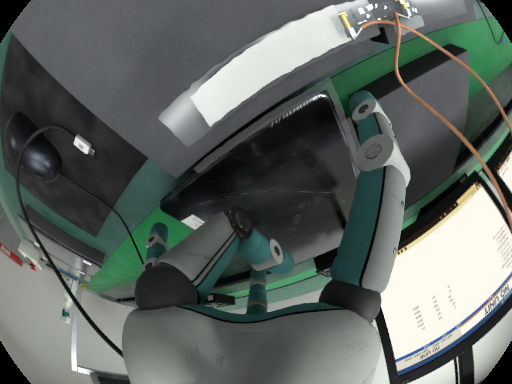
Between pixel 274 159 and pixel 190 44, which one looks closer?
pixel 190 44

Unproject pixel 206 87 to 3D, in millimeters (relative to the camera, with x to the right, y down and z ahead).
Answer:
(-27, -57, 84)

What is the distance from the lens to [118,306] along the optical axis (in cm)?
131.5

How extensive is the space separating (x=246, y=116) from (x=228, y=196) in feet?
0.218

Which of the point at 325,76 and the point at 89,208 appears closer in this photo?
the point at 325,76

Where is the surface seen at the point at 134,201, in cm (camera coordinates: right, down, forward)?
(-14.8, 1.2, 18.2)

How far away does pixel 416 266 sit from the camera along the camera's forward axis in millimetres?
192

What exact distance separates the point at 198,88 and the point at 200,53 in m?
0.021

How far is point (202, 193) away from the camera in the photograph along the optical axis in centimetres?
13.8

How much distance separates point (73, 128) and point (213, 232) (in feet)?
0.582

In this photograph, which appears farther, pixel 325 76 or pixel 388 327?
pixel 388 327

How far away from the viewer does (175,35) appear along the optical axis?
0.061 meters

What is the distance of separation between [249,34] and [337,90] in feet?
0.285

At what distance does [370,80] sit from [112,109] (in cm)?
19.9

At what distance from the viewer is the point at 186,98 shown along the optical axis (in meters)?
0.089

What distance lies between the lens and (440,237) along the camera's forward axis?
7.10 inches

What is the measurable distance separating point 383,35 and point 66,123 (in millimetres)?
270

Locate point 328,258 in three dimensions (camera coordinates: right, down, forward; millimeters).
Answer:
(162, 149, 357)

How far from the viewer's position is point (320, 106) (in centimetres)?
9.5

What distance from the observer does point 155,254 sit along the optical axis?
4.55 inches

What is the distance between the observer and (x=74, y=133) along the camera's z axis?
101mm

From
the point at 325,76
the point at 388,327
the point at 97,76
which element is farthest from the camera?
the point at 388,327

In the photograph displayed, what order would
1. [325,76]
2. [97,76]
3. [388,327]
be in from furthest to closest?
[388,327] → [325,76] → [97,76]
